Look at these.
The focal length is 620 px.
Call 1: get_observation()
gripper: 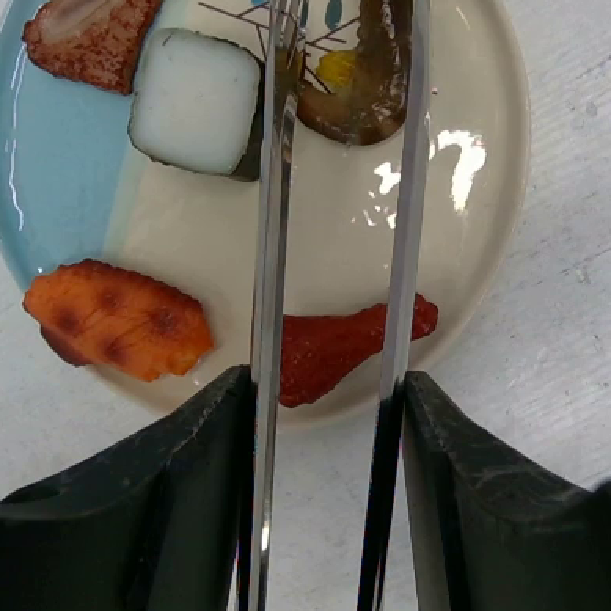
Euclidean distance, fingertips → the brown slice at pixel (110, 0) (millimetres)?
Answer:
168 millimeters.
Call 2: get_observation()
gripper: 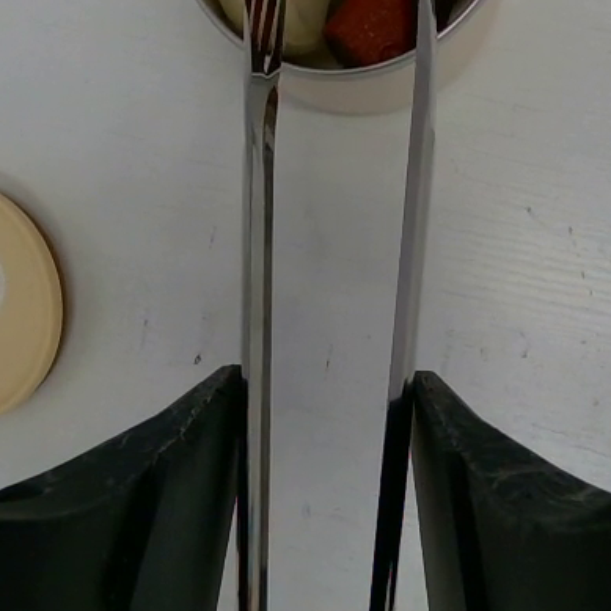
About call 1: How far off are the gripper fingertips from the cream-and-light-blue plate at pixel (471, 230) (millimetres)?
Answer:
92 millimeters.
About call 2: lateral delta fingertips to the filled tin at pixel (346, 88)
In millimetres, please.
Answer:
3 millimeters right.
